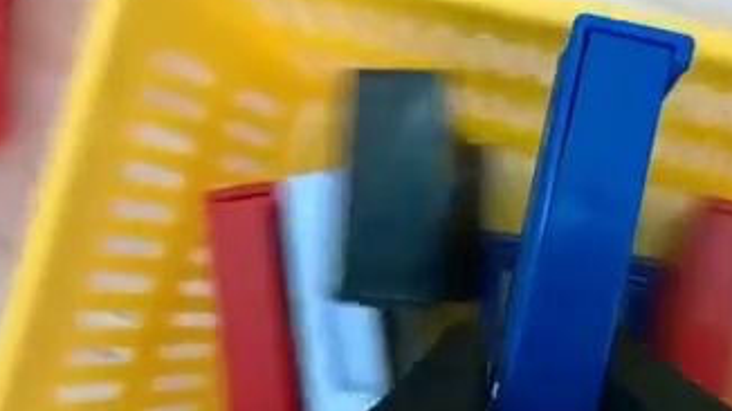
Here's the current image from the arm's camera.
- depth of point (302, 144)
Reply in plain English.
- Along the camera's viewing axis, point (302, 144) is 6.8in out.
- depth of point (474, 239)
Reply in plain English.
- Along the camera's viewing axis, point (474, 239) is 5.4in out.
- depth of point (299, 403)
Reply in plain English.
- Along the camera's viewing axis, point (299, 403) is 5.3in out.
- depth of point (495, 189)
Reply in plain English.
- Along the camera's viewing axis, point (495, 189) is 6.0in out.
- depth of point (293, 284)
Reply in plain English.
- Along the camera's viewing axis, point (293, 284) is 5.4in out.
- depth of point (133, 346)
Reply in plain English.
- Along the camera's viewing axis, point (133, 346) is 5.8in out.
